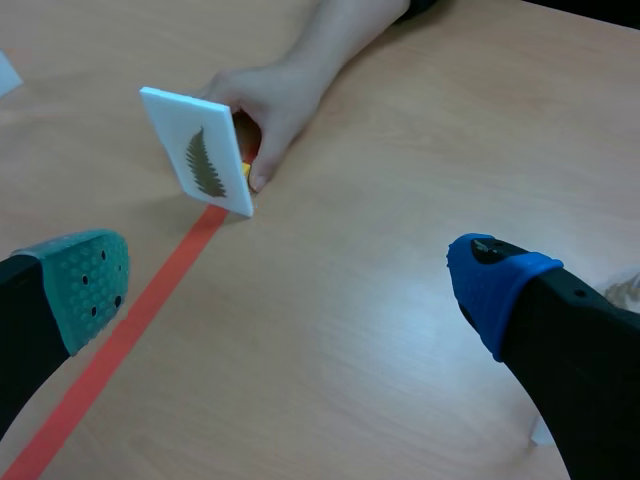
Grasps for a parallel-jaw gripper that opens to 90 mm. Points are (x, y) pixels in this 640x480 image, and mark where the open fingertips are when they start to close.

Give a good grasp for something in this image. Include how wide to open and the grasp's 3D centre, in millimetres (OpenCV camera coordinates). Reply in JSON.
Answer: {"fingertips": [[138, 119], [250, 152]], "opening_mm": 89, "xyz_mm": [-93, -72, 272]}

